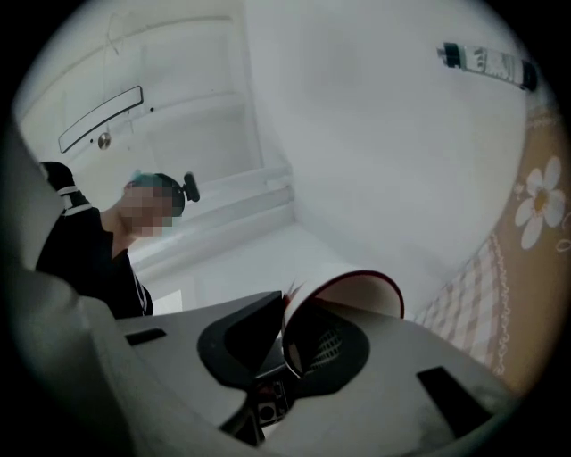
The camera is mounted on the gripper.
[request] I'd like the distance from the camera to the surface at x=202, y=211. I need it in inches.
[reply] Somewhere near 35.1 inches.
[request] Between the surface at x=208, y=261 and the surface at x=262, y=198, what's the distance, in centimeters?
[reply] Best guess: 66.2 centimeters.
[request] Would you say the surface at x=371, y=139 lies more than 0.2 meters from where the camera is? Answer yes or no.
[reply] yes
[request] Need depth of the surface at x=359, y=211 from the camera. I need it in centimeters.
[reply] About 63.2 centimeters.
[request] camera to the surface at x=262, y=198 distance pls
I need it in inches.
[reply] 40.0 inches.
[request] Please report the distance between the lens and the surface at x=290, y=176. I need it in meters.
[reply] Close to 1.056 meters.
